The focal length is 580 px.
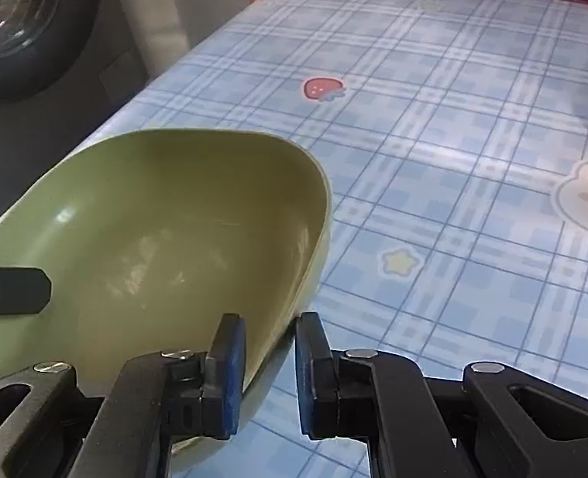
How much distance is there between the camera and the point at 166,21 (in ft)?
4.315

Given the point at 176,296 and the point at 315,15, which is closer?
the point at 176,296

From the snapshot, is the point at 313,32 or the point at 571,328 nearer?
the point at 571,328

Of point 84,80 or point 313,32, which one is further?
point 84,80

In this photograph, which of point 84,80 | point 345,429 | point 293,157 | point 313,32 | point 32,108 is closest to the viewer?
point 345,429

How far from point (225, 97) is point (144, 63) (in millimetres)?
1200

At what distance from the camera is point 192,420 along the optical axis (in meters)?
0.092

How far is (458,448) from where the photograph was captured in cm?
6.9

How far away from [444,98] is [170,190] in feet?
0.597

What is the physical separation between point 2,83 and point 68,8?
0.749 feet

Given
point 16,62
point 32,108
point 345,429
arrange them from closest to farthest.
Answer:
point 345,429 → point 16,62 → point 32,108

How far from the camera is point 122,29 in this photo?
132.8cm

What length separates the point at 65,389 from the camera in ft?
0.277

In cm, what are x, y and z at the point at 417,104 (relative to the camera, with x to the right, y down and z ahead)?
(7.2, -7.8, 32.6)

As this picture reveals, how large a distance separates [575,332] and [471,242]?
64 millimetres

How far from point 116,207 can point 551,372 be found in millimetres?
181

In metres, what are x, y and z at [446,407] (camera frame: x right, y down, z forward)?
(0.024, 0.027, 0.087)

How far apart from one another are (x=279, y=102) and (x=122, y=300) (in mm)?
188

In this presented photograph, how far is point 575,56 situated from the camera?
0.331 meters

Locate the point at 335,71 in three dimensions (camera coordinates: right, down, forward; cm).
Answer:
(2.7, -10.9, 36.8)

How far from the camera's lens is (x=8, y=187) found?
46.59 inches

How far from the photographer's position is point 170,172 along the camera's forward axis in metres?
0.223

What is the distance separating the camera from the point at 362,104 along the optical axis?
335 mm
